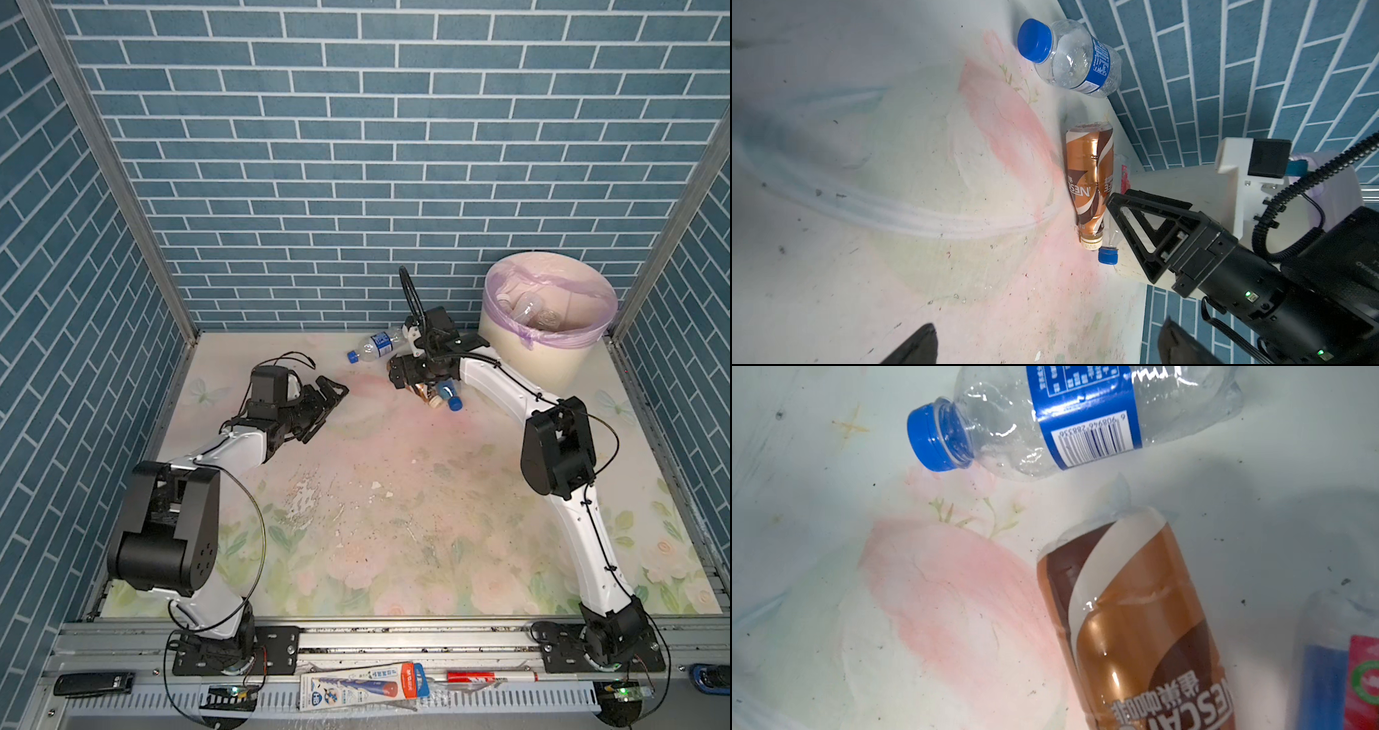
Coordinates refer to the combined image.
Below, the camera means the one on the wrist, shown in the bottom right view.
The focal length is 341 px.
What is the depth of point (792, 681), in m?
0.206
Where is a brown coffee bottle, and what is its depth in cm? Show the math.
Position in the image: (1144, 678)
Opposite edges: (1089, 725), (1225, 675)
Apparent size = √((1225 − 1089)² + (725 − 675)²) = 145 px
Physical size ≈ 5.1 cm
Distance = focal length × physical size ÷ apparent size = 341 × 5.1 ÷ 145 = 12.0 cm
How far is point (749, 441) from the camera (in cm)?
24.0
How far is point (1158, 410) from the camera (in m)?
0.145
